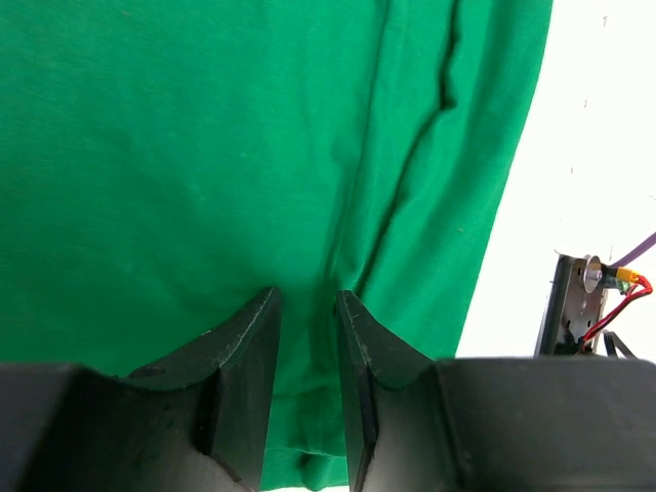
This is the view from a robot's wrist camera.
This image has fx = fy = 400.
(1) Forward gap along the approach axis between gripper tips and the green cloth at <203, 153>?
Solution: roughly 2.1 centimeters
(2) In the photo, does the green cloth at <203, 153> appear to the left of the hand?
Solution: yes
